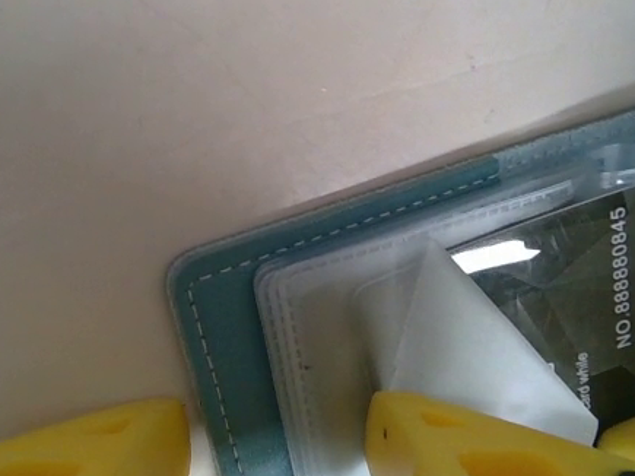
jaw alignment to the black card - 5 cm to the right / 2 cm up
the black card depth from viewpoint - 10 cm
